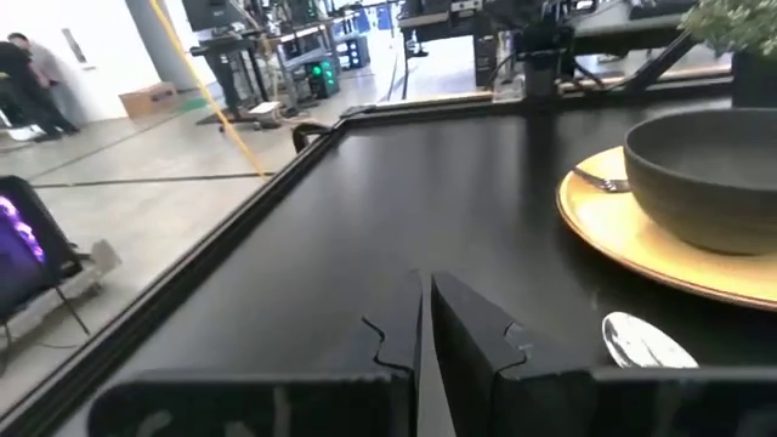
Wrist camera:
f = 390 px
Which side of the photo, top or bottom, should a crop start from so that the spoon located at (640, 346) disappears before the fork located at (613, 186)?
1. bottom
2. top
1. bottom

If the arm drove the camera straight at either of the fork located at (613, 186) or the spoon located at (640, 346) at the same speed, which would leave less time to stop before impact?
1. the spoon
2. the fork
1. the spoon

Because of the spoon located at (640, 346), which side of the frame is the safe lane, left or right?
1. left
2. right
1. left

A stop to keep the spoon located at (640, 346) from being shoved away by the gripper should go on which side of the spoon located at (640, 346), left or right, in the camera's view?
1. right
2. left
1. right

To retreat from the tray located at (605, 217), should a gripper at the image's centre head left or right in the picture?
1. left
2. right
1. left

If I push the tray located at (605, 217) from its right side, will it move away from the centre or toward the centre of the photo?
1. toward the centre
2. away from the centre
1. toward the centre

